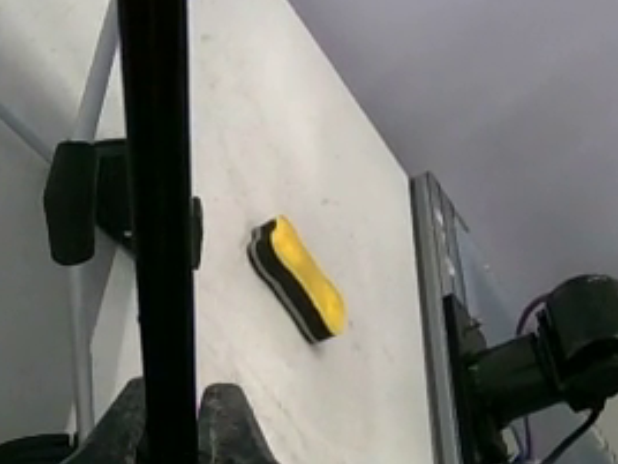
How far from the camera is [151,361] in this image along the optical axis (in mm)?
100

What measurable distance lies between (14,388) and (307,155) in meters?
0.41

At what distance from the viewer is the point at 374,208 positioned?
76.0 cm

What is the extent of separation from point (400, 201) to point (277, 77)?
0.20m

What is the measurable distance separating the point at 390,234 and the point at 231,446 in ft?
2.19

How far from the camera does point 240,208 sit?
0.52m

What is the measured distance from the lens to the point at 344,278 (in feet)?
2.04

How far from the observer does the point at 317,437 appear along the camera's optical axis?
1.546ft

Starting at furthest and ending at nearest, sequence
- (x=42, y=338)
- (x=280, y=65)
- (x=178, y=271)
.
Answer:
(x=280, y=65) > (x=42, y=338) > (x=178, y=271)

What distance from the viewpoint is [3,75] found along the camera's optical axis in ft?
1.20

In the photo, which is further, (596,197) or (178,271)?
(596,197)

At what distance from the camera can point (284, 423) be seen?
445 millimetres

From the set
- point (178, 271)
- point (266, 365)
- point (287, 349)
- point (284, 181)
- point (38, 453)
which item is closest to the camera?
point (178, 271)

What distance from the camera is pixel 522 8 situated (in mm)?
875

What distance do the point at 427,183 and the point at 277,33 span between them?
0.950 feet

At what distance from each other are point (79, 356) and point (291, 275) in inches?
7.62

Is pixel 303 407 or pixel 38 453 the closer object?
pixel 38 453

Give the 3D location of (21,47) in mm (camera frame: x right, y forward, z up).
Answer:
(-124, 388, 80)

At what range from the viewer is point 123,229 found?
1.243 feet

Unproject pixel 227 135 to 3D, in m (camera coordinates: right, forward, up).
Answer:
(-0.050, 0.550, 0.058)

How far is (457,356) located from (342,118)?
0.736ft

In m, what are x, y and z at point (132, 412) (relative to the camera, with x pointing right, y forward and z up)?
(-0.025, 0.124, -0.025)

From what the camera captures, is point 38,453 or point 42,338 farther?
point 42,338
